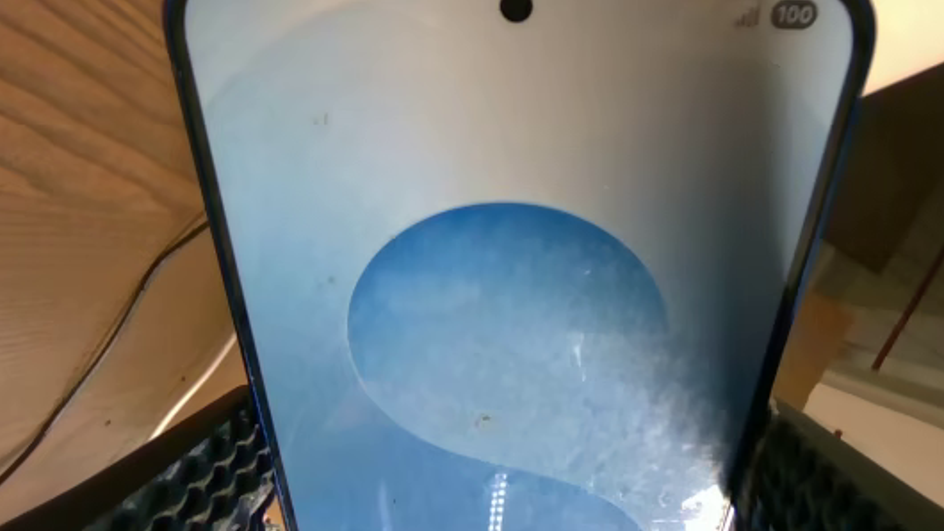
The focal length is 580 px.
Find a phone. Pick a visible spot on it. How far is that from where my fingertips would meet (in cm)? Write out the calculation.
Where the fingertips would meet: at (508, 422), depth ≈ 9.5 cm
Phone: at (519, 134), depth ≈ 7.0 cm
Ahead = object depth - fingertip depth = 7.0 - 9.5 = -2.5 cm
Right of the fingertips ≈ 0.2 cm
Down from the fingertips ≈ -4.4 cm
Distance = sqrt(ahead^2 + right^2 + down^2) = sqrt((-2.5)^2 + 0.2^2 + (-4.4)^2) = 5.1 cm
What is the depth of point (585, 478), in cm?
9.1
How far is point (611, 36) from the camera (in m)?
0.064
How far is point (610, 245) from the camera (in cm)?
7.5
